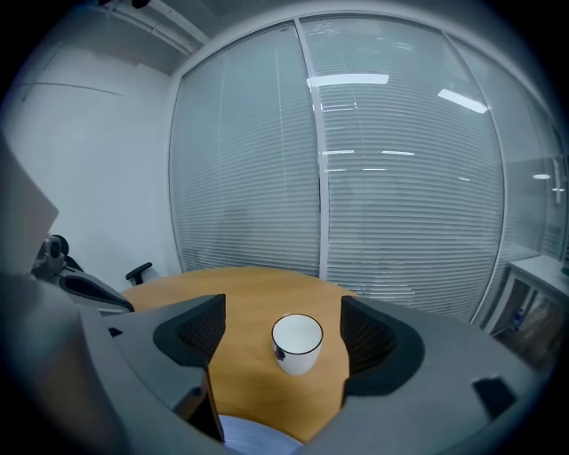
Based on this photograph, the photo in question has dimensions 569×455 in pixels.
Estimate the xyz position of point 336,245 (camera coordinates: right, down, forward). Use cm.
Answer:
(21.7, 5.8, 51.4)

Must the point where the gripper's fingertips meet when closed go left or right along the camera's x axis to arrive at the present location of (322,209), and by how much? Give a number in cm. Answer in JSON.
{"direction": "right", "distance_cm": 16.0}

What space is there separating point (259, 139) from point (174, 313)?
68.3 centimetres

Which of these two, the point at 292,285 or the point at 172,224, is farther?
the point at 172,224

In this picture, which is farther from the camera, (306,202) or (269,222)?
(269,222)

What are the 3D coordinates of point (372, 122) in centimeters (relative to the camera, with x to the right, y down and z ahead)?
(34.8, -42.0, 37.1)

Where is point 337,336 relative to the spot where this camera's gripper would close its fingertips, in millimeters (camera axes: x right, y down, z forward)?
(126, 174, 127)

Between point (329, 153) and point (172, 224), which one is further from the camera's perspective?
point (172, 224)

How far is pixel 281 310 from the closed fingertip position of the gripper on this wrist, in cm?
28.0

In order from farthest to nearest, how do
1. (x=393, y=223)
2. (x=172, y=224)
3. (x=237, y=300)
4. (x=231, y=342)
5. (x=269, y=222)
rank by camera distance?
1. (x=172, y=224)
2. (x=269, y=222)
3. (x=393, y=223)
4. (x=237, y=300)
5. (x=231, y=342)

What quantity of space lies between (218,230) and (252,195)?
30.0 centimetres

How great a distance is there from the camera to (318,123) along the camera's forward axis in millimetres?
436

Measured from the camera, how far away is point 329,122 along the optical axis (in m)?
0.428

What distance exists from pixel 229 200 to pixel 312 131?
0.505 meters

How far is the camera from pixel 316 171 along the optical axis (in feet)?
1.627

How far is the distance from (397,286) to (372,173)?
481mm

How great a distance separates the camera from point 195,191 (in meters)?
0.732

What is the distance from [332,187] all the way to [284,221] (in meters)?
0.244

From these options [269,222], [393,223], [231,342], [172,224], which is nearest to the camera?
[231,342]

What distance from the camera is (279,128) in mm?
502

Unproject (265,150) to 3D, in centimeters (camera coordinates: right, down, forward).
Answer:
(-7.7, -36.4, 54.7)

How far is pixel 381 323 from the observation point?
0.145ft

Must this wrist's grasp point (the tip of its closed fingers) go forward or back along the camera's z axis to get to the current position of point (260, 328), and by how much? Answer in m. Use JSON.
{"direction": "forward", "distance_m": 0.166}

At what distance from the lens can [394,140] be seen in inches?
14.19

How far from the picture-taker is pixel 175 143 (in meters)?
0.731

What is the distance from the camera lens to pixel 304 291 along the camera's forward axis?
1.374 ft

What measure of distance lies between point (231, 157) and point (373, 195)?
669 mm
